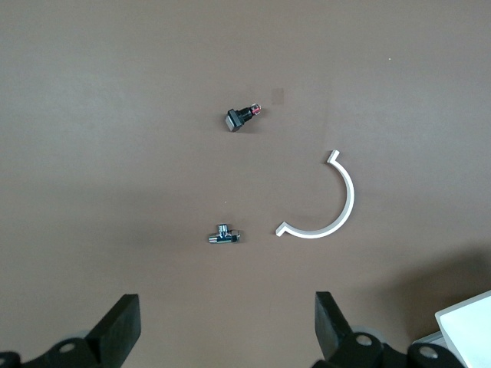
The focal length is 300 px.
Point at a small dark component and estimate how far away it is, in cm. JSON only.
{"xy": [235, 118], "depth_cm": 51.6}
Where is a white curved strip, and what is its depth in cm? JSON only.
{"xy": [330, 229], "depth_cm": 56.0}
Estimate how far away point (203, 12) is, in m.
0.540
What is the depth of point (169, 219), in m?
0.589
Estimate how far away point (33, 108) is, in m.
0.571
